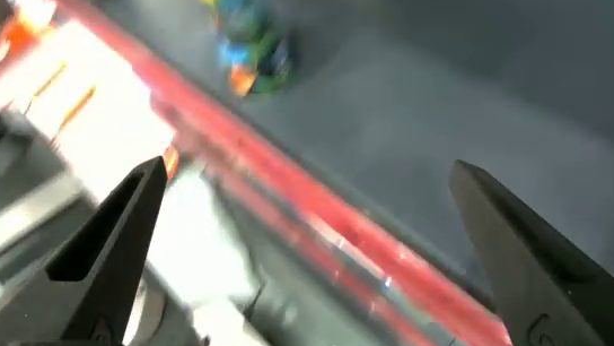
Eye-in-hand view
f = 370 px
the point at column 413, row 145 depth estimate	292 mm
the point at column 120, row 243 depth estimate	84 mm
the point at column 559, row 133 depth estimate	277 mm
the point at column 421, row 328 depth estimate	567 mm
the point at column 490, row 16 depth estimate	328 mm
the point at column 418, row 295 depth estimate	260 mm
